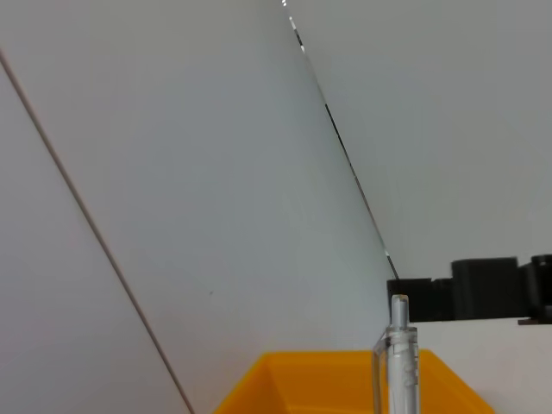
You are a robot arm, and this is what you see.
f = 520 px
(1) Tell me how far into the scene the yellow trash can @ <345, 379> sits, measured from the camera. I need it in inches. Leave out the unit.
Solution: 18.8
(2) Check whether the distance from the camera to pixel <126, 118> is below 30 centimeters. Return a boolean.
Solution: false
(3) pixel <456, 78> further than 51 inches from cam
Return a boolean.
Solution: false
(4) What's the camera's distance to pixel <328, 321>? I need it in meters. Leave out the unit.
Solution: 0.636
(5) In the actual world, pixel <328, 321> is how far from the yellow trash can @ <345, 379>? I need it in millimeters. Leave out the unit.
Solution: 160
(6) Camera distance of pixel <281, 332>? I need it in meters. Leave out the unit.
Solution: 0.570
